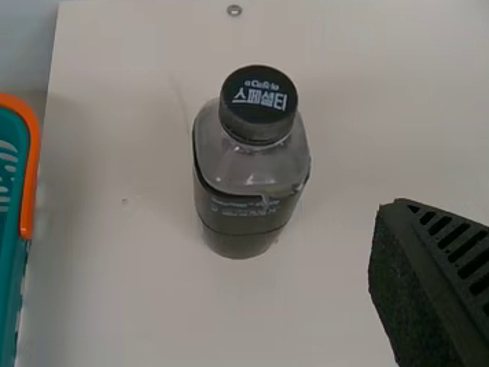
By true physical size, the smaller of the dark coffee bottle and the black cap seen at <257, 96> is the black cap.
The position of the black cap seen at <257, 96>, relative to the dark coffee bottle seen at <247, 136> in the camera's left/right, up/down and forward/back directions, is 5 millimeters to the right, 20 millimeters up and 2 millimeters back.
